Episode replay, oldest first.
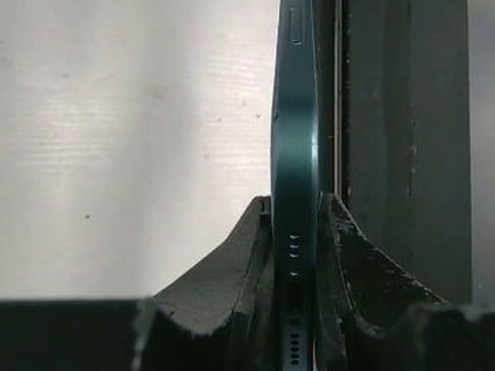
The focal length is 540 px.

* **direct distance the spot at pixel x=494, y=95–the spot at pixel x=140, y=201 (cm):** 34.3
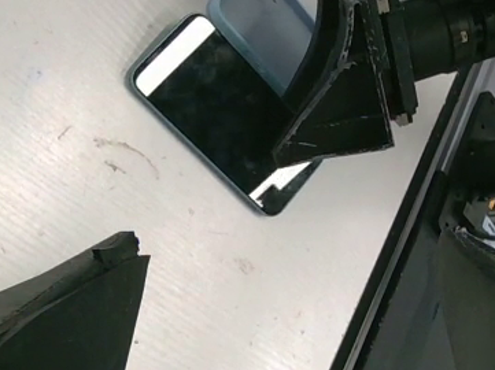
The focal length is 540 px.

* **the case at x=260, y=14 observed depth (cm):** 42.5
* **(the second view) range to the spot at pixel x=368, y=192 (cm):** 48.7
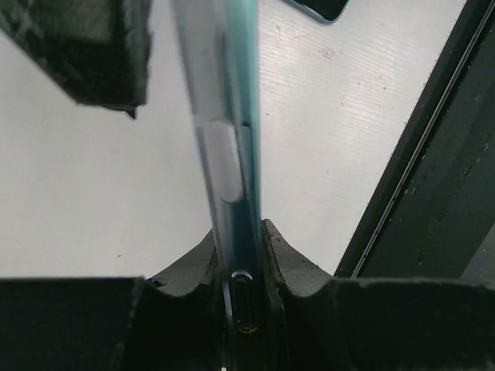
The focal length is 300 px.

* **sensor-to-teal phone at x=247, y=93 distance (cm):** 6.7
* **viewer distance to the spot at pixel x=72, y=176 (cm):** 36.2
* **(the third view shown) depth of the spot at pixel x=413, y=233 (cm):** 38.2
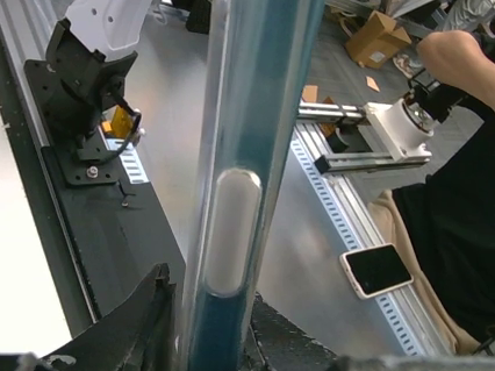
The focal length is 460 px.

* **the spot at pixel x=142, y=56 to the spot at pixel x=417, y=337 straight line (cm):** 63.7
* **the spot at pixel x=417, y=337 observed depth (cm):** 76.6
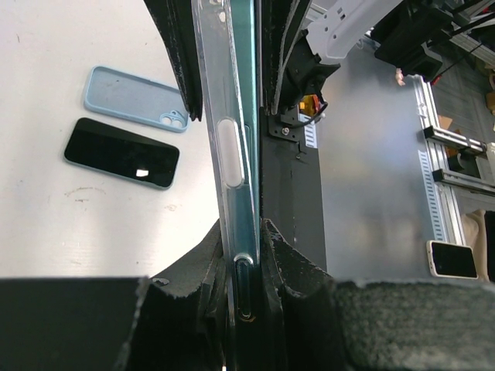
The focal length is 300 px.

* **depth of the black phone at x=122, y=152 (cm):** 42.7
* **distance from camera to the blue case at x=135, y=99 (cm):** 45.7
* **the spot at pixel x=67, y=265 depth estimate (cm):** 36.6
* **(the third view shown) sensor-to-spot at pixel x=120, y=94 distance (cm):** 6.6
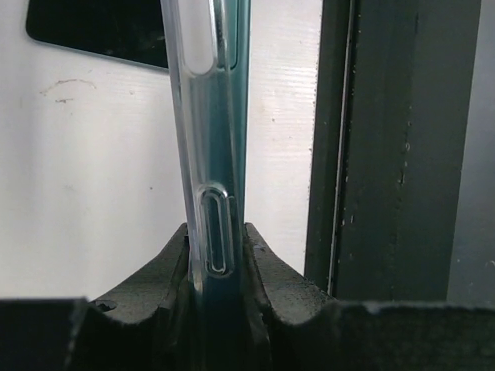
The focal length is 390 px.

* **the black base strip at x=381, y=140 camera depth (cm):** 39.8
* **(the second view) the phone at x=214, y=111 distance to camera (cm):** 39.0
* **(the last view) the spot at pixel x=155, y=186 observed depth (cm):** 35.9
